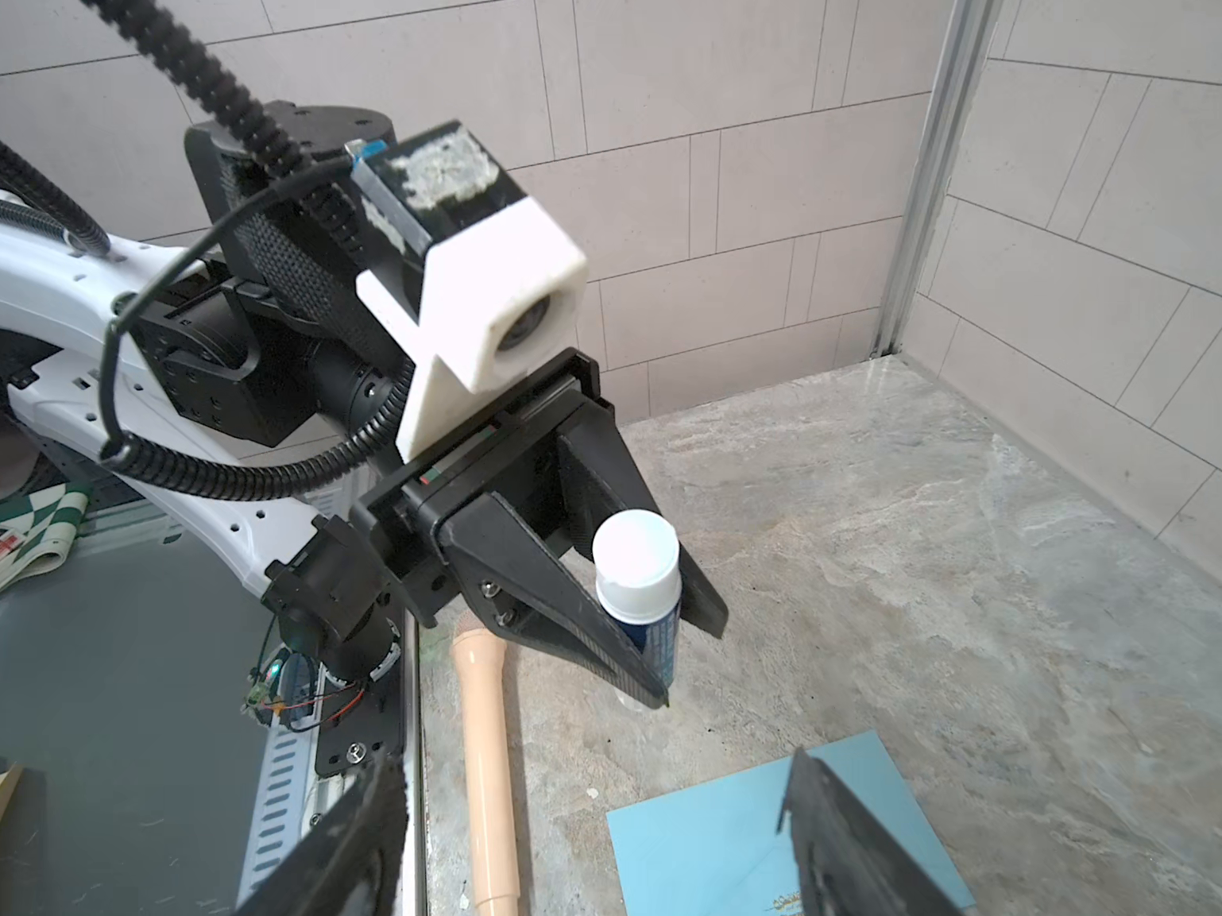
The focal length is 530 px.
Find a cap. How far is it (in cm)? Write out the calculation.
Pixel: (634, 539)
Endpoints: (596, 569), (678, 564)
Size in pixels = √((678 − 596)² + (569 − 564)²) = 82 px
Physical size ≈ 2.2 cm
Depth = focal length × physical size ÷ size in pixels = 530 × 2.2 ÷ 82 = 14.2 cm
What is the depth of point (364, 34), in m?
0.50
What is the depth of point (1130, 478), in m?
0.56
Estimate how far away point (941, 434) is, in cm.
65.9
